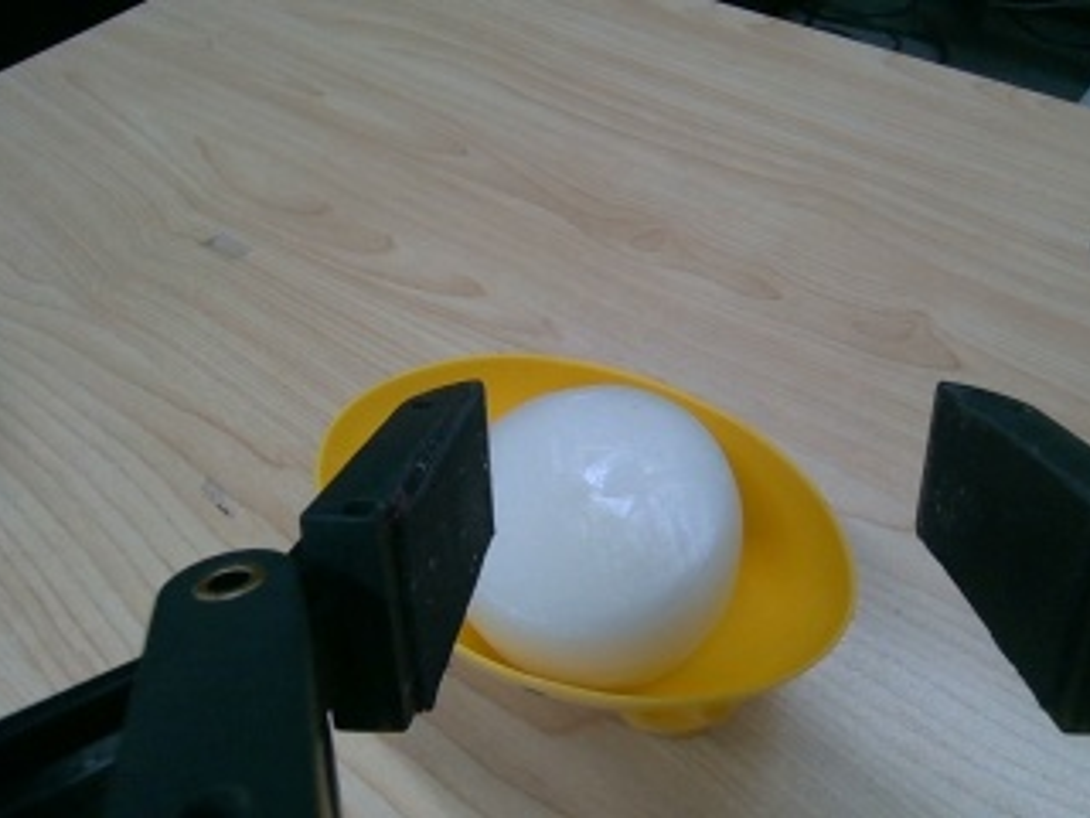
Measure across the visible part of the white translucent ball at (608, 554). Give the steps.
True size ≈ 6.4 cm
Edge pixels: (593, 687), (627, 389)
Apparent size = √((627 − 593)² + (687 − 389)²) = 300 px
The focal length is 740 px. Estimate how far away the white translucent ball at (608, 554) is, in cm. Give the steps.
Distance = focal length × true size ÷ apparent size = 740 × 6.4 ÷ 300 = 15.8 cm
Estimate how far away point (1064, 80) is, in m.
1.425
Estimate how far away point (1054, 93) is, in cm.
140.5
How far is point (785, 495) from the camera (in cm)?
16.7
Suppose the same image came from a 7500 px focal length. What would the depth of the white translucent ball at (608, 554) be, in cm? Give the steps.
Distance = focal length × true size ÷ apparent size = 7500 × 6.4 ÷ 300 = 160.0 cm
